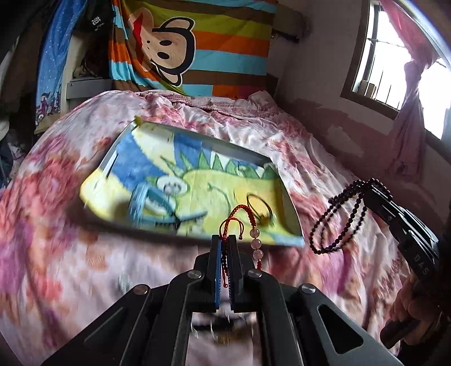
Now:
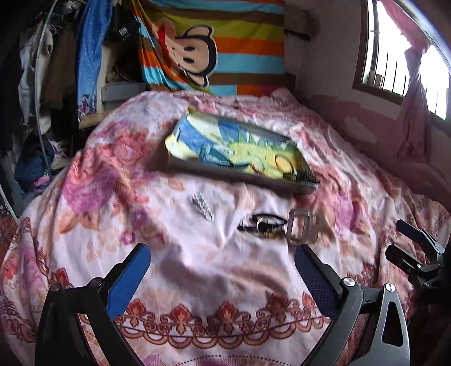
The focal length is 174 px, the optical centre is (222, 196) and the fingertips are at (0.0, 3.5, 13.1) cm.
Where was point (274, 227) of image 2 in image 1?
[236, 322]
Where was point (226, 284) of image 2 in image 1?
out of view
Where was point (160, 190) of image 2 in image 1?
[74, 270]
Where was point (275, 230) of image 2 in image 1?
[238, 325]
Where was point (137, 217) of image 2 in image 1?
[50, 321]
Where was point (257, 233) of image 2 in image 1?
[211, 336]
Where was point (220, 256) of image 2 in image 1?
out of view
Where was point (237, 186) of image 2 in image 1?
[185, 254]
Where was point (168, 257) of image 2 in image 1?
out of view
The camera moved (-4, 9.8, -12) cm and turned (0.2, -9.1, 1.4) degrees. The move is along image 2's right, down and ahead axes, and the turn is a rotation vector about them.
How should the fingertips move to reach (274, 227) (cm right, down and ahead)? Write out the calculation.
Same point in image 1: (236, 322)
Lens distortion: too large to triangulate
Depth by eye ≈ 28.0 cm
Right of the camera ≈ 8.6 cm
Down from the camera ≈ 5.3 cm
From the fingertips = (right, down, depth) − fingertips = (8.6, 5.3, 28.0) − (0.0, 3.5, 13.1) = (8.6, 1.8, 14.9) cm
Between the fingers? no
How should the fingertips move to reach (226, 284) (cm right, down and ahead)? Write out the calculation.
Same point in image 1: out of view, so can't triangulate
Depth by eye ≈ 16.1 cm
Right of the camera ≈ 0.3 cm
Down from the camera ≈ 8.9 cm
From the fingertips = (right, down, depth) − fingertips = (0.3, 8.9, 16.1) − (0.0, 3.5, 13.1) = (0.3, 5.4, 3.0) cm
Between the fingers? no
